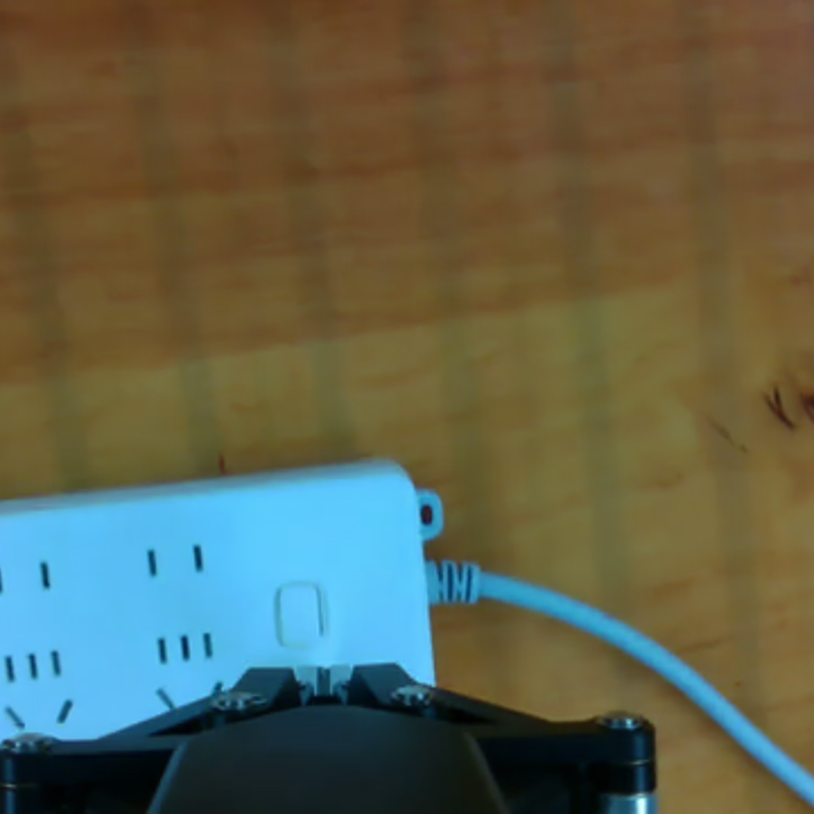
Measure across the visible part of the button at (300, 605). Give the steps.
Actual size ≈ 1.9 cm
Edge pixels: (300, 582), (300, 647)
Size in pixels = 647 − 582 = 65 px
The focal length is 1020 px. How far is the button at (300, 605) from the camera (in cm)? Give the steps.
Depth = focal length × actual size ÷ size in pixels = 1020 × 1.9 ÷ 65 = 29.8 cm
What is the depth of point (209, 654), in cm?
28.4
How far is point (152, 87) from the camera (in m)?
0.291
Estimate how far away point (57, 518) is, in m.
0.278
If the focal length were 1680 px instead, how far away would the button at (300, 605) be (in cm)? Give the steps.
Depth = focal length × actual size ÷ size in pixels = 1680 × 1.9 ÷ 65 = 49.1 cm
